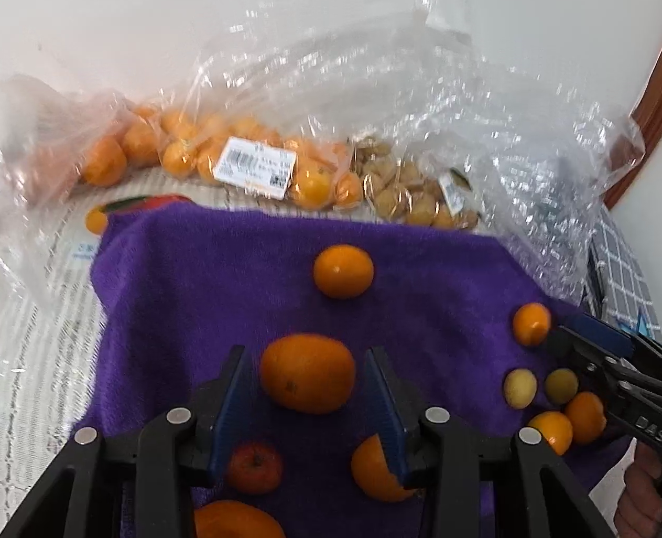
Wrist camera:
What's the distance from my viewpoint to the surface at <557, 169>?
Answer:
0.235 meters
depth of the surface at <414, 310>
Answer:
0.206 meters
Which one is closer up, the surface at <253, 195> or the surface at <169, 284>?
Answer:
the surface at <169, 284>
